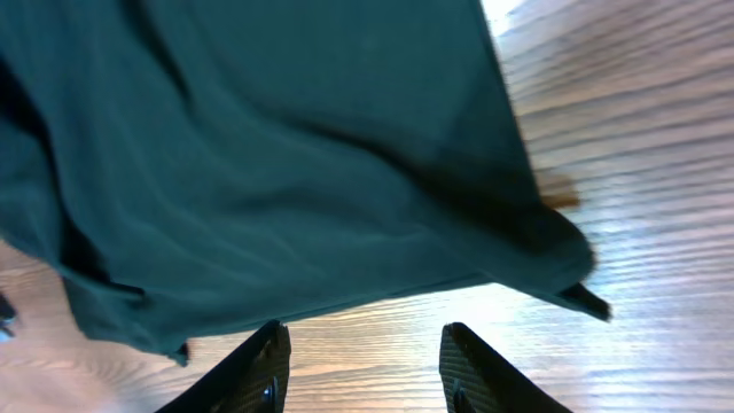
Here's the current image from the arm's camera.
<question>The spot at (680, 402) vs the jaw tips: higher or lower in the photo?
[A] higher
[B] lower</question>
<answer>B</answer>
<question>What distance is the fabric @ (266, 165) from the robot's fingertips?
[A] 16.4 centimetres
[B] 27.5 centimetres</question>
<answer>A</answer>
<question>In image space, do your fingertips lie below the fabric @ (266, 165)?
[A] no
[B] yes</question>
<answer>B</answer>
